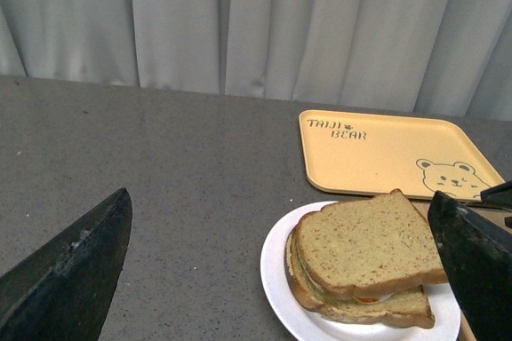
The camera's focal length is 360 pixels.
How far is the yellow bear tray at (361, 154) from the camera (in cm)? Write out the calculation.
Physical span ≈ 31.2 cm
Opposite edges: (303, 149), (489, 164)
Span in the image = √((489 − 303)² + (164 − 149)²) = 187 px
Depth = focal length × physical span / span in the image = 360 × 31.2 / 187 = 60.1 cm
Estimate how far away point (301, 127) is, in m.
0.657
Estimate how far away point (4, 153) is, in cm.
55.6
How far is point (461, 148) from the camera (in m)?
0.641
